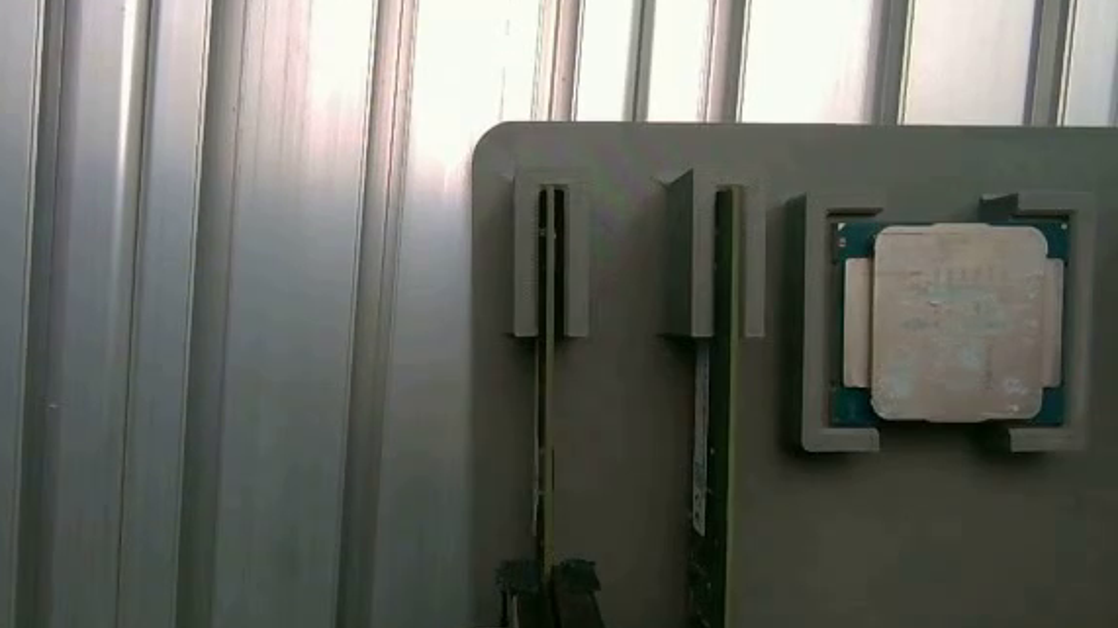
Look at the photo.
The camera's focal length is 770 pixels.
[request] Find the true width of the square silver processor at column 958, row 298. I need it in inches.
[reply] My estimate is 1.6 inches.
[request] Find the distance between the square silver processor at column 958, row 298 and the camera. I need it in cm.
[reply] Roughly 16.7 centimetres.
